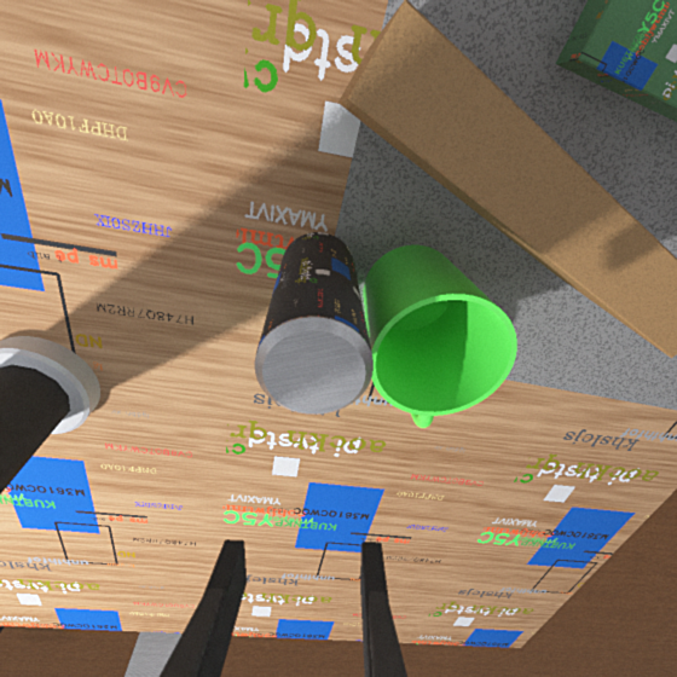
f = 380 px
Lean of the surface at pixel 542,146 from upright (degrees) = 90°
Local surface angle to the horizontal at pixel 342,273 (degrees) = 90°
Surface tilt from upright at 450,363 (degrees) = 3°
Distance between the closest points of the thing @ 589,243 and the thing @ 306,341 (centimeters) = 7 centimeters
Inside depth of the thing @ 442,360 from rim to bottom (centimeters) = 9 centimeters
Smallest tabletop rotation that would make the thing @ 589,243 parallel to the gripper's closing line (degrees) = 34°
